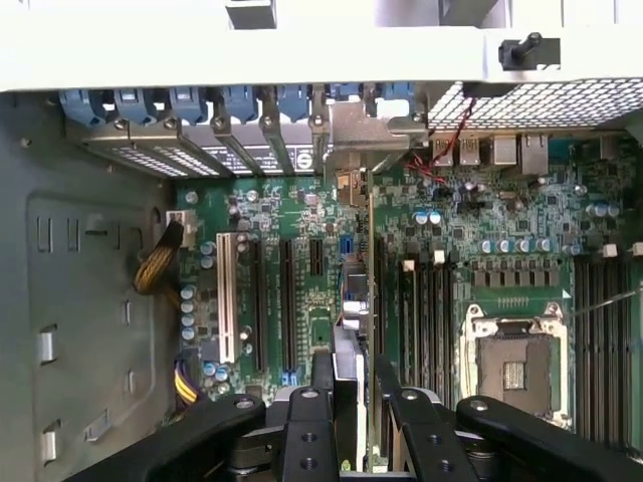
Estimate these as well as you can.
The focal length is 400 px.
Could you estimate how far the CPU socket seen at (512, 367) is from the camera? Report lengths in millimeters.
About 274 millimeters.
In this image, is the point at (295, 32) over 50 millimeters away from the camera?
yes
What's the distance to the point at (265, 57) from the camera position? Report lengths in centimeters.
It's 12.0 centimeters away.
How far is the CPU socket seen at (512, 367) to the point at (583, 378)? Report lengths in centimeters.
Around 5.0 centimeters, point to point.
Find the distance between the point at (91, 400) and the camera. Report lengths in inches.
It's roughly 7.1 inches from the lens.
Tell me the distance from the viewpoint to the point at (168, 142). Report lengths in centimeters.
Depth: 16.8 centimeters.
